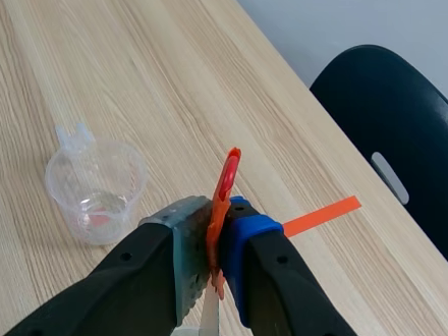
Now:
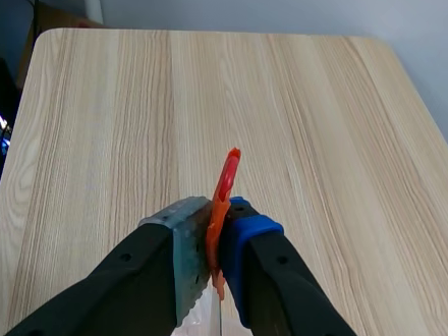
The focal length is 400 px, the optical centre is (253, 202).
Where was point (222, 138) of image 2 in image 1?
[67, 43]
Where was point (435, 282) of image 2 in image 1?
[261, 118]
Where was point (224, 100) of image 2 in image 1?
[59, 10]
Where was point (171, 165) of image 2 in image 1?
[25, 68]
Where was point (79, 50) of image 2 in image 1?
out of view
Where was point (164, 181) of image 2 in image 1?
[22, 81]
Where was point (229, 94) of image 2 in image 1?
[63, 5]
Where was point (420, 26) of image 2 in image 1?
out of view
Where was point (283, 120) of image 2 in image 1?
[118, 22]
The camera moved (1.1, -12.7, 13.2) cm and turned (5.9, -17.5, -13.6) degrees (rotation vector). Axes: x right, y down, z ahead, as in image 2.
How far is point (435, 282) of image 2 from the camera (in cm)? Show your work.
Same point in image 1: (261, 118)
Lens distortion: small
Without the rotation = (261, 118) rotated by (-5.9, 17.5, 13.6) degrees = (402, 176)
Parallax in y = 176 - 282 = -106 px
Pixels from centre = 176 - 202 = -26 px
Depth = (focal length * move down - pixels from centre * move ahead) / parallax = (400 * (-12.7) - (-26) * 13.2) / (-106) = (-5080 - (-343.2)) / (-106) = -4736.8 / (-106) = 44.7 cm
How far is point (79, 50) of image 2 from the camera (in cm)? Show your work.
Same point in image 1: out of view, so can't triangulate
Estimated depth ≈ 59.1 cm
